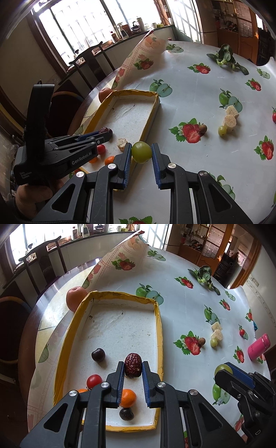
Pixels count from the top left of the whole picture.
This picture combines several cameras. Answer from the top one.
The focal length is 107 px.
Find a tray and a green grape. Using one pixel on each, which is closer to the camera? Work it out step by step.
Tray: at (148, 120), depth ~ 26.4 cm
Green grape: at (141, 151), depth ~ 11.0 cm
Compare the depths: 11.0 < 26.4
Closer: green grape
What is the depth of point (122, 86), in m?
0.46
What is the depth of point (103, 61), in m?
1.10
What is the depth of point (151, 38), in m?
0.44
